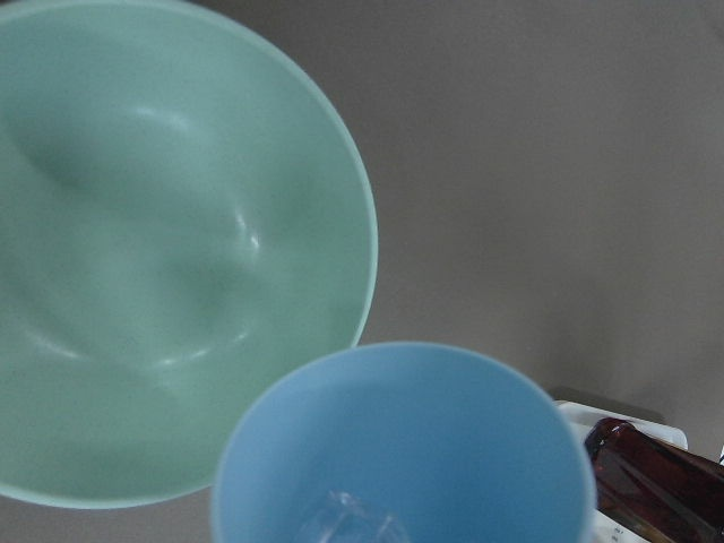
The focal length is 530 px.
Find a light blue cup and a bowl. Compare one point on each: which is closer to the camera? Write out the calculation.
Light blue cup: pixel (425, 440), depth ≈ 15.5 cm
Bowl: pixel (189, 226), depth ≈ 19.2 cm
Comparison: 15.5 < 19.2
Answer: light blue cup
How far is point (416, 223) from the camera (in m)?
0.254
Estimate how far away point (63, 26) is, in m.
0.128
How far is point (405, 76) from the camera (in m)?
0.237
